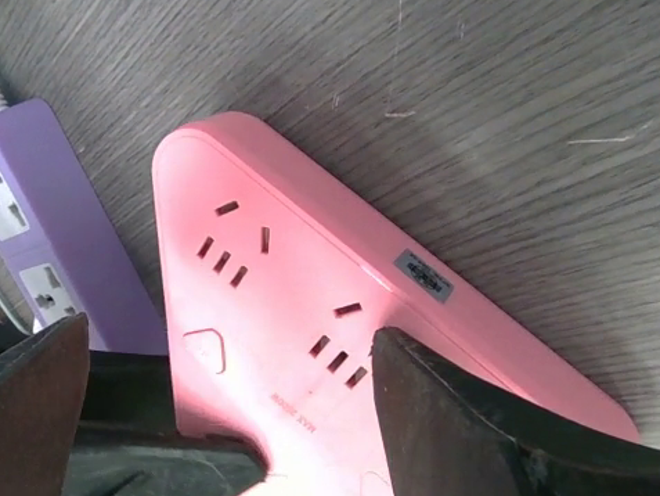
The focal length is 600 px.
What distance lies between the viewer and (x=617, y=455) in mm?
74

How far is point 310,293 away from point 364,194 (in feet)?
0.127

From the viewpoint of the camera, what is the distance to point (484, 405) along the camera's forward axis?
3.74 inches

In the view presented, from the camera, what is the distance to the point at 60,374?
118 mm

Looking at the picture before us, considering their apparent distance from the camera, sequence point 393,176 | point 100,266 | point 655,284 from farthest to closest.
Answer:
point 100,266 > point 393,176 > point 655,284

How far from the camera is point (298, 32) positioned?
167mm

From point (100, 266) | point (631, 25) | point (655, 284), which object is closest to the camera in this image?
point (631, 25)

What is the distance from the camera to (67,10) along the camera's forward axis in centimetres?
20.8

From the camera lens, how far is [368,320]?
154mm

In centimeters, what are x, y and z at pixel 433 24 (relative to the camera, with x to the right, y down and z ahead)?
(2.4, -5.3, 14.8)

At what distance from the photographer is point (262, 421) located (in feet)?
0.584

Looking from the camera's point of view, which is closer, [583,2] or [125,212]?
[583,2]

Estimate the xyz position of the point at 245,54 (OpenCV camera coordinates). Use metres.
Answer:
(-0.026, -0.058, 0.179)

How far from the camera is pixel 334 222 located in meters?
0.154

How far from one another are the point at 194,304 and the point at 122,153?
3.45 inches

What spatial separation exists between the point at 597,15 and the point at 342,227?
2.75 inches

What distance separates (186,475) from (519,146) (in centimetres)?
13.2

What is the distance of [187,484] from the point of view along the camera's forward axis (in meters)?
0.178

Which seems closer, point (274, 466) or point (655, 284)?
point (655, 284)

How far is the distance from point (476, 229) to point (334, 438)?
0.070 metres

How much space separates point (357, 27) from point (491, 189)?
2.12 inches

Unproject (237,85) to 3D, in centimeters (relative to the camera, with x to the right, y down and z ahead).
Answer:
(-2.9, -5.0, 18.5)

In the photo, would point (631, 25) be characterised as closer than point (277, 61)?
Yes
